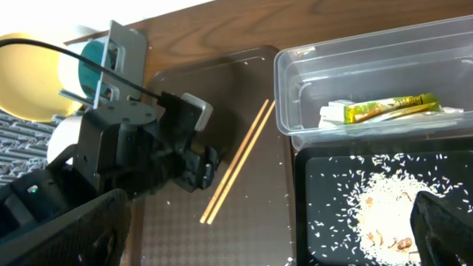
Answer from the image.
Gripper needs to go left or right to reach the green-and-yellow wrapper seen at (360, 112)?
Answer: right
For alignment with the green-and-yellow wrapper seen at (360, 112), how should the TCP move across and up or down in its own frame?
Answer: right by 13.8 cm and down by 10.9 cm
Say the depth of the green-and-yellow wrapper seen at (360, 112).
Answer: 42.8 cm
